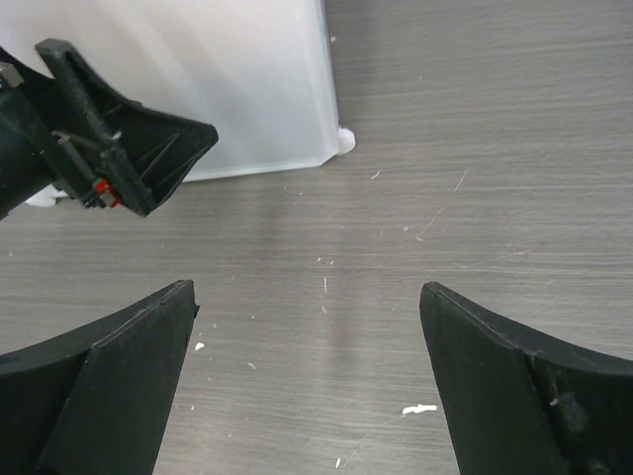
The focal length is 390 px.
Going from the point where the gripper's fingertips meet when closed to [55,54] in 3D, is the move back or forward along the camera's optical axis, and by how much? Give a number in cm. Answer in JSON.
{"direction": "forward", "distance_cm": 2.5}

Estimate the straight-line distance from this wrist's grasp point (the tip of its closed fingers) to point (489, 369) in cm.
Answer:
7.4

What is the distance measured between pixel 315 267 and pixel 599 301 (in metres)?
0.273

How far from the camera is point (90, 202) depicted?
0.778 feet

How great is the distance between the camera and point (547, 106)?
424mm

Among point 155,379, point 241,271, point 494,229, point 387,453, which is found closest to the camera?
point 155,379

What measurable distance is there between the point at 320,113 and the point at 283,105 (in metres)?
0.037

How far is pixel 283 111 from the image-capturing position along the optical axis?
1.201 ft

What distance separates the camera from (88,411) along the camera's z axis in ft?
0.262

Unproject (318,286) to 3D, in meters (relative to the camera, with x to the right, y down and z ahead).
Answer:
(0.008, 0.047, 0.415)

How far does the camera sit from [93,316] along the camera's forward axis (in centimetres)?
45.9

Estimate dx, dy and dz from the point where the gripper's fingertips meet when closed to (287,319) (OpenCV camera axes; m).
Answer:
(-0.023, 0.064, 0.262)

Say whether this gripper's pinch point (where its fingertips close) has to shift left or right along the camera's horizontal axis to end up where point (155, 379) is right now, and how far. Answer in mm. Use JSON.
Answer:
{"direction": "left", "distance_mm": 43}

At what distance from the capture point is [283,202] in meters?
0.453

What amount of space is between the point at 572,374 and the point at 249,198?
424mm

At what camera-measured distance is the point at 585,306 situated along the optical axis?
1.176 feet

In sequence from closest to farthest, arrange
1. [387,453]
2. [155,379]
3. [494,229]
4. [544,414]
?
[544,414]
[155,379]
[387,453]
[494,229]

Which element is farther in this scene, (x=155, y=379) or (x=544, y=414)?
(x=155, y=379)

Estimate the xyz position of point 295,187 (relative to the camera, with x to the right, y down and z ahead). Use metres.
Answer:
(-0.019, -0.064, 0.455)

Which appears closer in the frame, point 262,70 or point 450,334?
point 450,334

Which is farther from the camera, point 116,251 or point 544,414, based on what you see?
point 116,251

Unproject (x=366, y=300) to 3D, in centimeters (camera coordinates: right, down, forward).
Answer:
(5.7, 6.0, 40.0)

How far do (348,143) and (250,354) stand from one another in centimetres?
25.4

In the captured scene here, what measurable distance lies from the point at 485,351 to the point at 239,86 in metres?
0.313

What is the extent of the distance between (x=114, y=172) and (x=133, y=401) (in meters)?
0.153

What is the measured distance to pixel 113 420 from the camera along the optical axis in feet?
0.293

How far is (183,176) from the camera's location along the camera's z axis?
0.267m
